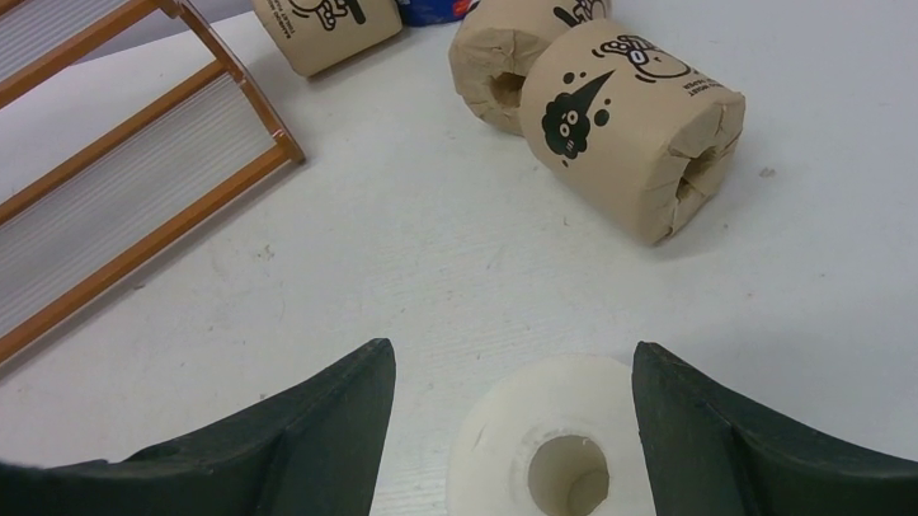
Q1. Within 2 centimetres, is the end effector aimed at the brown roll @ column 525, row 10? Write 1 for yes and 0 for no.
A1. 0

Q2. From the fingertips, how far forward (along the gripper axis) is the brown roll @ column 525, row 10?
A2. Still 29.4 centimetres.

